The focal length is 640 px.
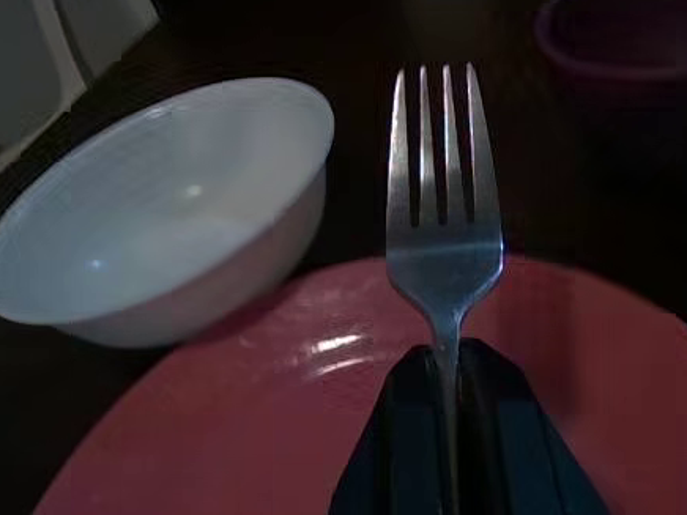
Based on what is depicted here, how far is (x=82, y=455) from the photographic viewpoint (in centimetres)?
19.6

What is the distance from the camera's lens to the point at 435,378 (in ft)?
0.30

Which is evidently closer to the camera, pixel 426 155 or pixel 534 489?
pixel 534 489

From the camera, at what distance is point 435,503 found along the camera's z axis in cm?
7.0

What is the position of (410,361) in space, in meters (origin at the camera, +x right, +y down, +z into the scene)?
(0.010, 0.016, 0.096)

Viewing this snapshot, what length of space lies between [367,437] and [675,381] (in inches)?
4.07

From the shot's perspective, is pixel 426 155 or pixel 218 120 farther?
pixel 218 120

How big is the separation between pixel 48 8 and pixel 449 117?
1032 mm

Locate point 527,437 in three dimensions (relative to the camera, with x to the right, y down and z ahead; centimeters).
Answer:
(2.2, 2.2, 7.6)

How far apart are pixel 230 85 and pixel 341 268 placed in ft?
0.42

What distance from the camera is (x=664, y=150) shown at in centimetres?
20.6

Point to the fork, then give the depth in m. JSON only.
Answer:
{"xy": [445, 260], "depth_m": 0.118}

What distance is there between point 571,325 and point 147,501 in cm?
13.4

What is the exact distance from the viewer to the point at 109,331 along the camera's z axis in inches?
8.31

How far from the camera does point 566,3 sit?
0.780ft

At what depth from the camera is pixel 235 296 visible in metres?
0.21

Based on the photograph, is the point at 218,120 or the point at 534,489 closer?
the point at 534,489

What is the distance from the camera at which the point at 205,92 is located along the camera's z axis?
307 millimetres
